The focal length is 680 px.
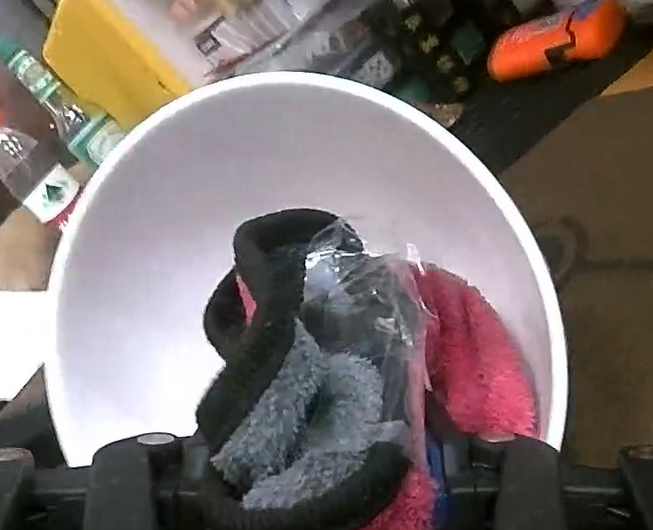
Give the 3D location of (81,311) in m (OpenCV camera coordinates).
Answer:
(-0.070, 0.013, 0.188)

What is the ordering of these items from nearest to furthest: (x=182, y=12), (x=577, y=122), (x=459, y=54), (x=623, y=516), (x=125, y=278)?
(x=623, y=516) → (x=125, y=278) → (x=577, y=122) → (x=459, y=54) → (x=182, y=12)

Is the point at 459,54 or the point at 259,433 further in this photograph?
the point at 459,54

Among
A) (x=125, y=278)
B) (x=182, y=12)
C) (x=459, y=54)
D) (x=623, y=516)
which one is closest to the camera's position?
(x=623, y=516)

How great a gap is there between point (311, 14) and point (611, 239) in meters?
0.214

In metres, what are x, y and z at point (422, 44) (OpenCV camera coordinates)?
(0.047, -0.107, 0.322)

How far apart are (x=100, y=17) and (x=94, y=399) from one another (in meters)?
0.367

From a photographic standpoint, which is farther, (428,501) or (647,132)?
(647,132)

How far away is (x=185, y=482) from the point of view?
0.093 meters

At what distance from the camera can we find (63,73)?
0.613 metres

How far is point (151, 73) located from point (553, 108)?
0.319 m

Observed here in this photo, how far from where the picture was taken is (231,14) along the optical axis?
370mm

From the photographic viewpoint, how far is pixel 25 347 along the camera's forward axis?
64.8 centimetres

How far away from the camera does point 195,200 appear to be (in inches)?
7.39

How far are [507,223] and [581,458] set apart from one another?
0.207ft

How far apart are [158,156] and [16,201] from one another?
0.647 meters

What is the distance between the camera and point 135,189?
0.182 m

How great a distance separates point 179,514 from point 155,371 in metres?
0.114

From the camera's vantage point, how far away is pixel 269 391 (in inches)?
3.58

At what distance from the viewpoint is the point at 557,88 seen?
27.5 centimetres

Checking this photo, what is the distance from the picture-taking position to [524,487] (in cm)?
8.4

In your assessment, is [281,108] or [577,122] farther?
[577,122]

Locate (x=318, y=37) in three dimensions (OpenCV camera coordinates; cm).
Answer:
(-0.4, -11.6, 33.9)
